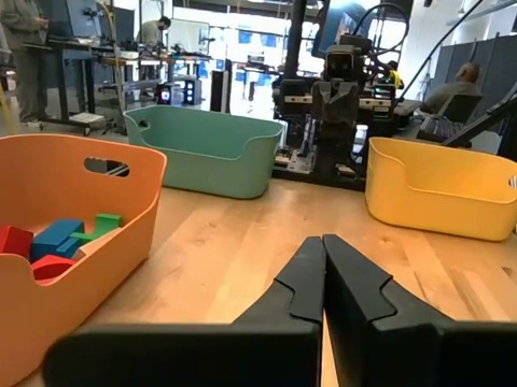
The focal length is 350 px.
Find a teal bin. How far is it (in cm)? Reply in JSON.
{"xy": [218, 145], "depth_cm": 74.5}
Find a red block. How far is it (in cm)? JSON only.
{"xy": [51, 267], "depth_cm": 32.3}
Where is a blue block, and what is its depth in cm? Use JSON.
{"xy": [55, 234], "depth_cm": 37.4}
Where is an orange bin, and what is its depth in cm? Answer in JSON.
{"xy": [17, 182], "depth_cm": 40.0}
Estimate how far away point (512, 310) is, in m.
0.408
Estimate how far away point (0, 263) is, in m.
0.196
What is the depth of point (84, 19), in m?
3.697
